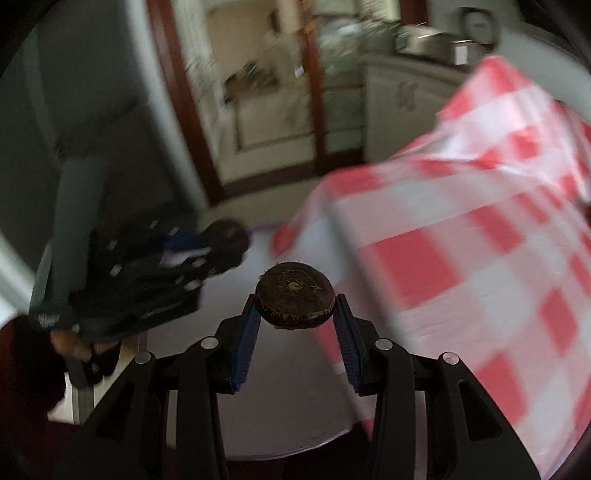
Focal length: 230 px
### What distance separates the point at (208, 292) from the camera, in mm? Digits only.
401

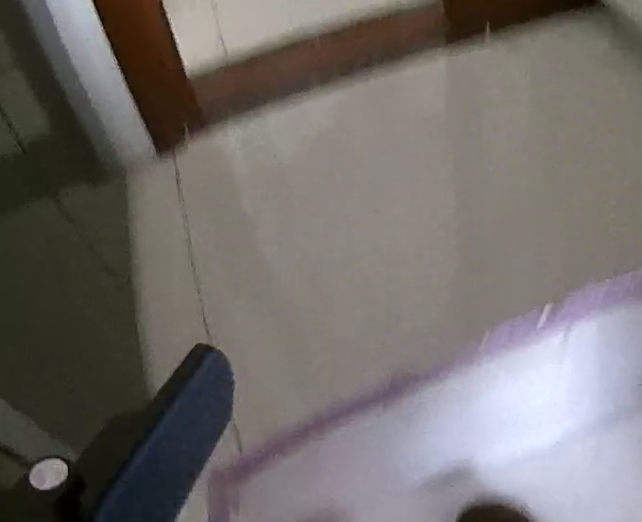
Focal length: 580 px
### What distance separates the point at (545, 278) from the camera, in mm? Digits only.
882

